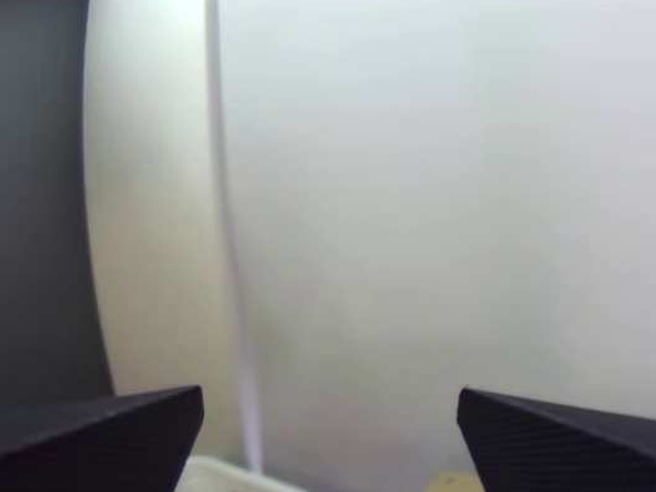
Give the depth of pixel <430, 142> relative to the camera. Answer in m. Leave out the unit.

0.602

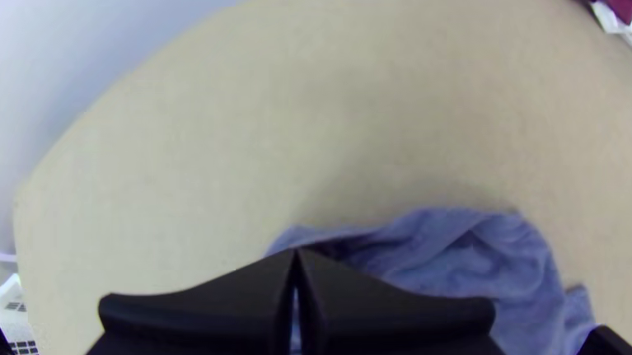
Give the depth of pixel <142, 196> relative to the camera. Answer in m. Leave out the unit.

0.229

